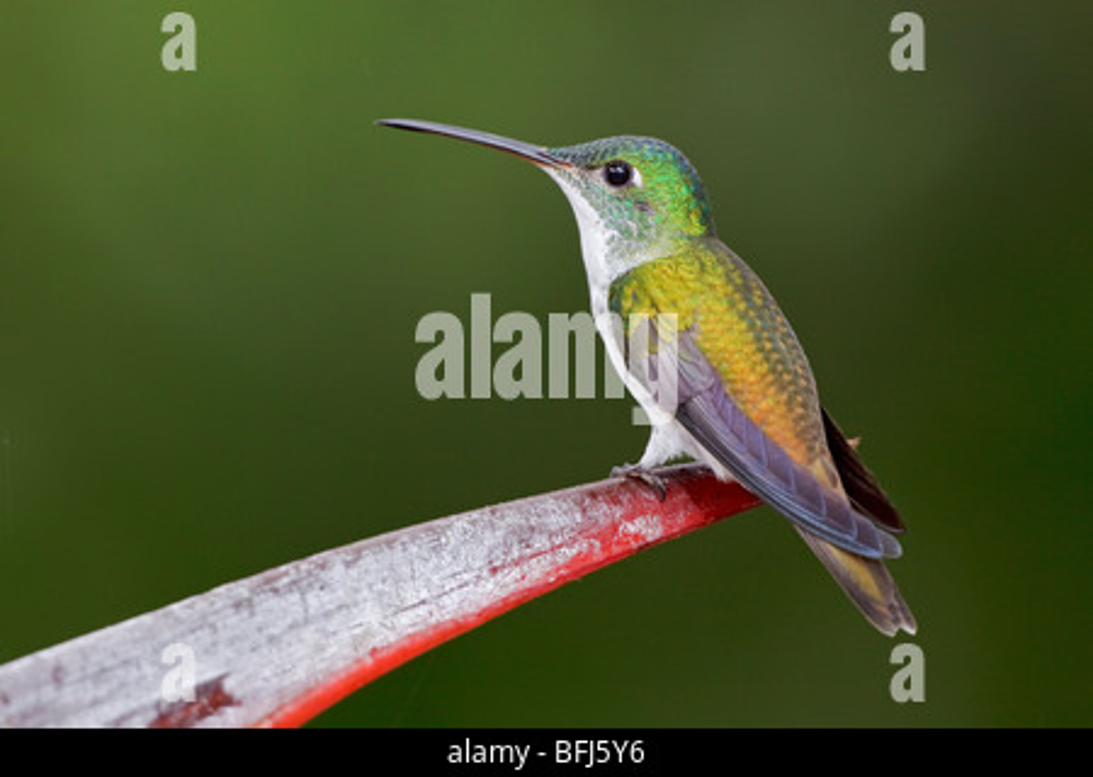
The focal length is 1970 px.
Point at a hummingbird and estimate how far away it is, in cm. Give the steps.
Pixel: (715, 353)
Edges: (448, 125), (914, 630)
Apparent size = sqrt((914 - 448)**2 + (630 - 125)**2) = 687 px
Actual size ~ 7.8 cm
Depth = focal length * actual size / apparent size = 1970 * 7.8 / 687 = 22.4 cm
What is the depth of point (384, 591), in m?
0.166
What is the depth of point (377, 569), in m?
0.166
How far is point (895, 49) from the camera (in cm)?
30.0
